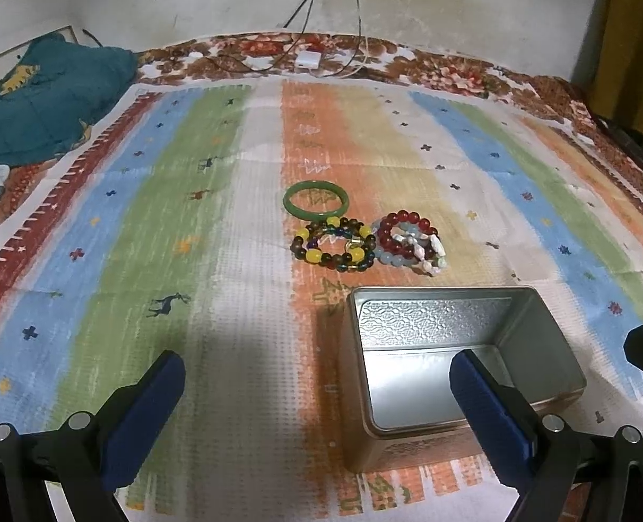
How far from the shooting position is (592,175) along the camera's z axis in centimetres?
57.9

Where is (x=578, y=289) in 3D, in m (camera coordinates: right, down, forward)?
(0.299, 0.033, 0.292)

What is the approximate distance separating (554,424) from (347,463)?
142 mm

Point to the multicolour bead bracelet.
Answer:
[333,246]

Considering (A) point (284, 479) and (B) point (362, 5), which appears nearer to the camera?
(A) point (284, 479)

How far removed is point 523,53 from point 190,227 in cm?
138.7

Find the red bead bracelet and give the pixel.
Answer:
(411, 242)

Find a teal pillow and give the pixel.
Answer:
(41, 114)

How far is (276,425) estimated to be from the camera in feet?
0.61

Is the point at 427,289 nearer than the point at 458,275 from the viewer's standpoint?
Yes

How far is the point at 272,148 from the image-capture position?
0.45 meters

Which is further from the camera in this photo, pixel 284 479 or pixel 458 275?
pixel 458 275

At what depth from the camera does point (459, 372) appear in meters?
0.10

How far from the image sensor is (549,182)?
1.596ft

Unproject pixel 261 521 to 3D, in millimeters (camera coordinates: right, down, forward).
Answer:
(-34, 147, 139)

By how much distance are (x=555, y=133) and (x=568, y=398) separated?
971 mm

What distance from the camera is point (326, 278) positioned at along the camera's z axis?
285 millimetres

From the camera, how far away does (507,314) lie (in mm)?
216

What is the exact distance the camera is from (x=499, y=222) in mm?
373

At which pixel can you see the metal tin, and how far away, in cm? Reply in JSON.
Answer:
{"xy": [412, 386], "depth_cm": 21.3}

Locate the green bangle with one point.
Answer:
[315, 199]

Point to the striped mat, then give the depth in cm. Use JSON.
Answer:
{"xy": [184, 210], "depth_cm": 33.8}

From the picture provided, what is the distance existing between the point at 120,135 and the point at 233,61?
1.580 ft
